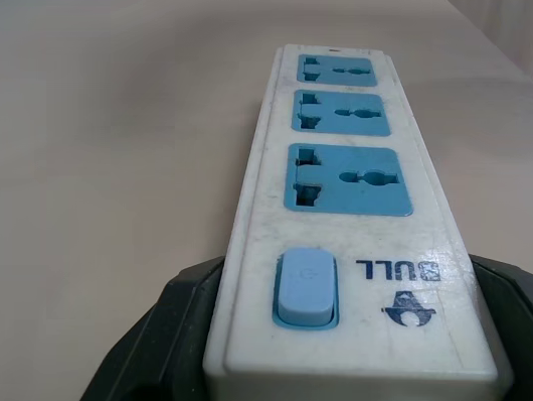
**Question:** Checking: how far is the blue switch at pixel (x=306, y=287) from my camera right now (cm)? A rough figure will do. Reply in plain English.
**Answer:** Measured from the camera, the blue switch at pixel (x=306, y=287) is 8 centimeters away.

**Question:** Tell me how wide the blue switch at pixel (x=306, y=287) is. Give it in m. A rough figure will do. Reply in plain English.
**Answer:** A grasp on the blue switch at pixel (x=306, y=287) requires a jaw opening of about 0.01 meters.

